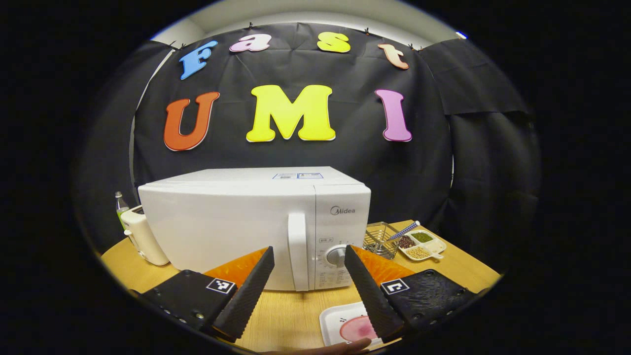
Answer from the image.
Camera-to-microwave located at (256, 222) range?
18.1 cm
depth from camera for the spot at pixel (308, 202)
18.3 cm
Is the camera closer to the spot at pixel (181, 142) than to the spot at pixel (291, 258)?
No
